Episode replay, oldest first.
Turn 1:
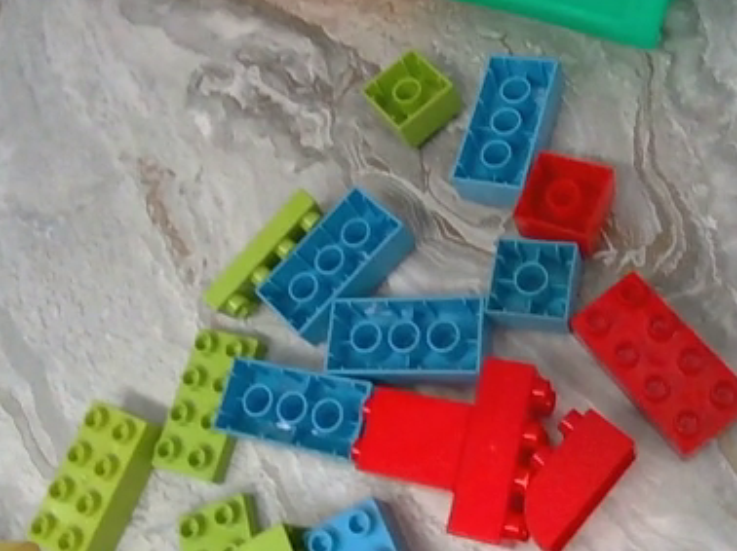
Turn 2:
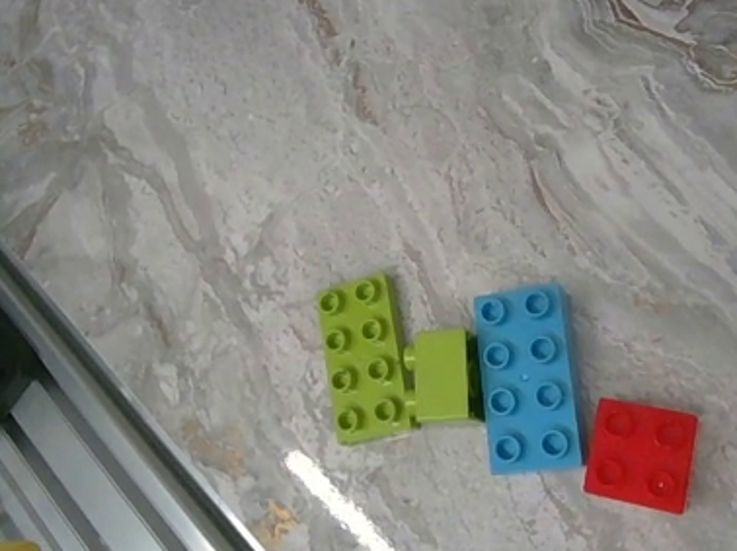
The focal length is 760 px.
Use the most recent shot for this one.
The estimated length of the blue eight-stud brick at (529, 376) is 6.4cm.
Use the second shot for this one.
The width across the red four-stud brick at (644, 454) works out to 3.2cm.
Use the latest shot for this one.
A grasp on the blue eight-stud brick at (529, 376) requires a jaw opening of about 3.2cm.
